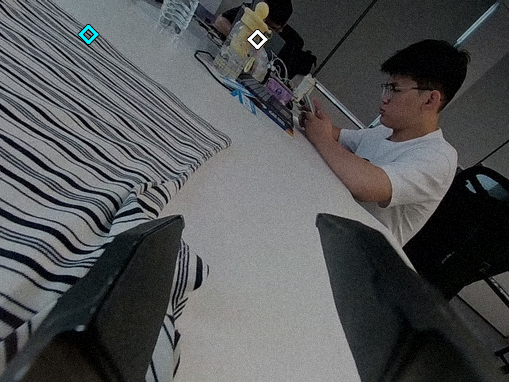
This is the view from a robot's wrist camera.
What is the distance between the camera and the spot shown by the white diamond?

Around 676 millimeters.

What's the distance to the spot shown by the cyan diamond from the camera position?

Around 309 millimeters.

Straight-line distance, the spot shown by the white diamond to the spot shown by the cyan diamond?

Around 473 millimeters.

